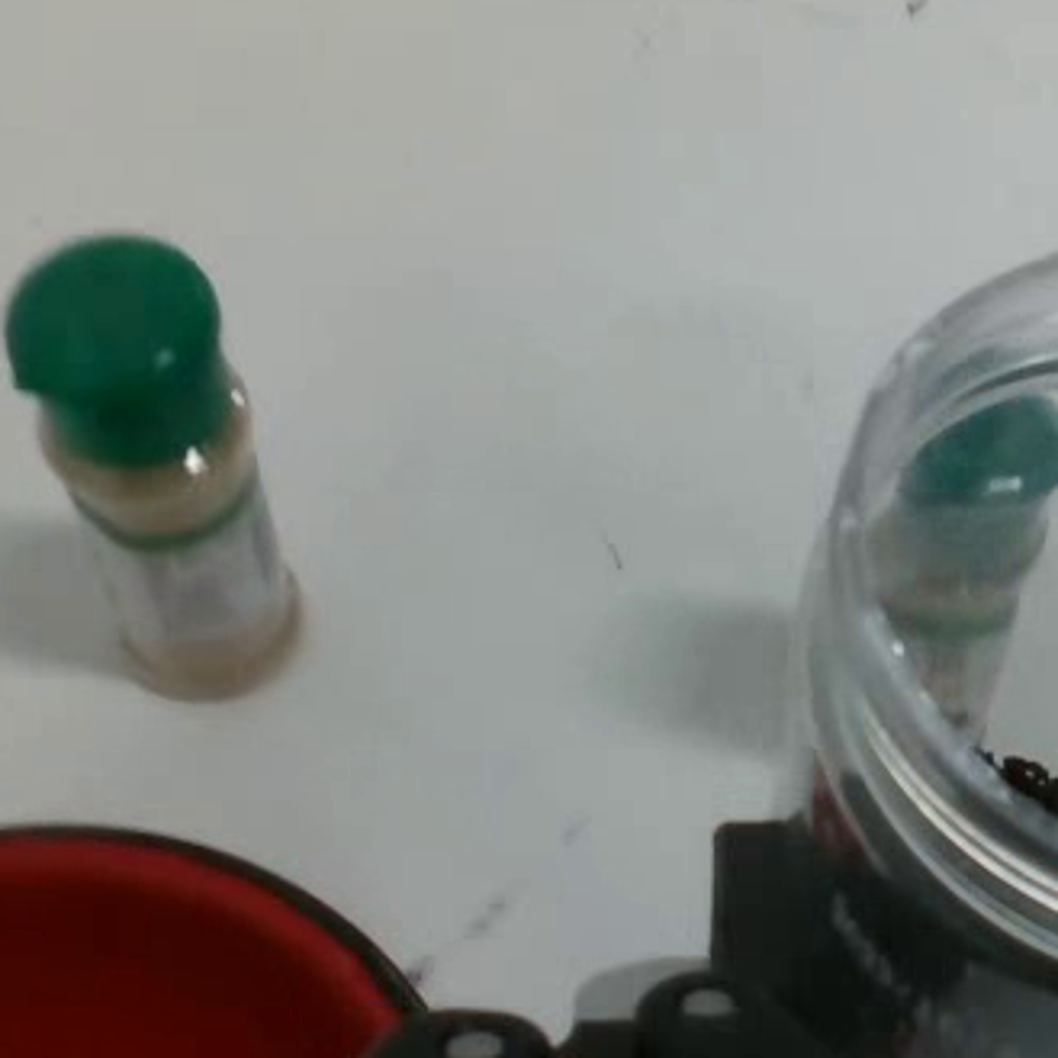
Because of the jar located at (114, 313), which side of the frame is the safe lane, right or left?
1. right
2. left
1
Does the right side of the frame lie nearer to the jar than the left side does?
1. yes
2. no
2
